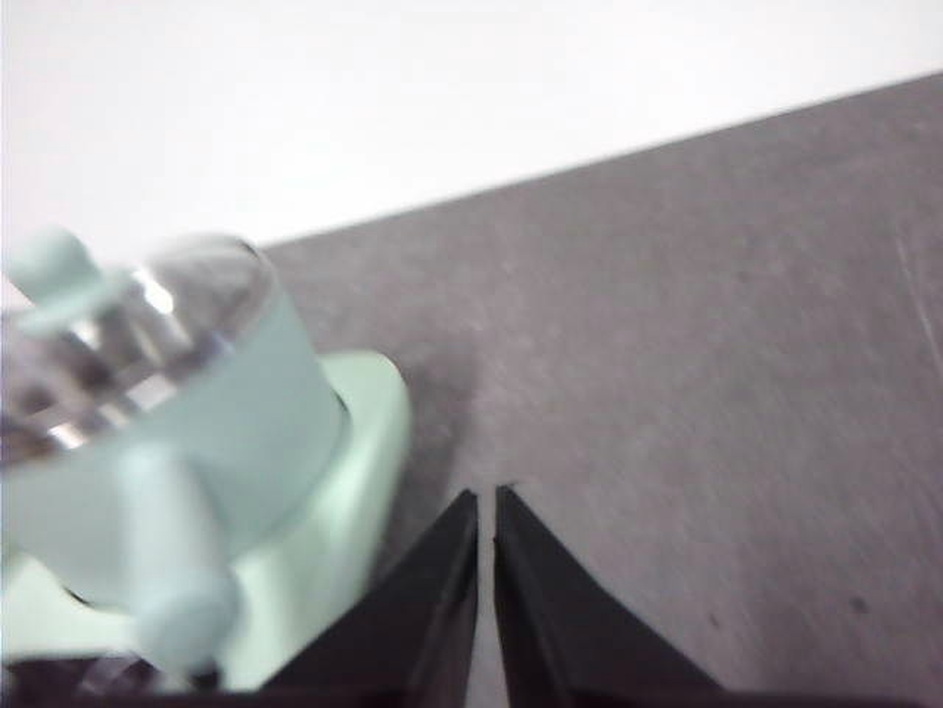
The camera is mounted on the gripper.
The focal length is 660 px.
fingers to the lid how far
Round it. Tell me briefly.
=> That's about 23 centimeters.
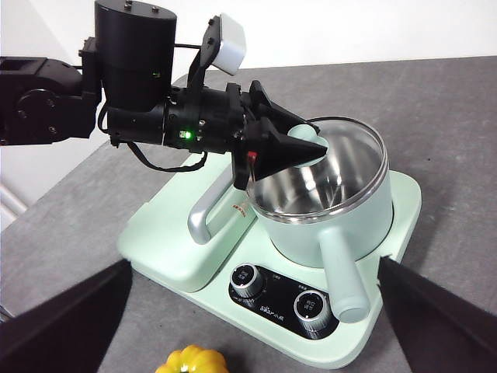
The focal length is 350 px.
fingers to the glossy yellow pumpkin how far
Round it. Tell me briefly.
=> That's about 29 centimeters.
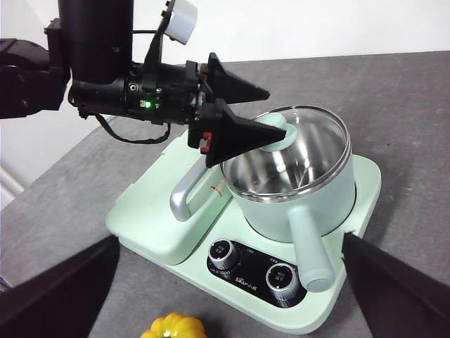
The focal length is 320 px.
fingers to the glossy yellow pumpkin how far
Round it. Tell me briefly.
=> That's about 29 centimeters.
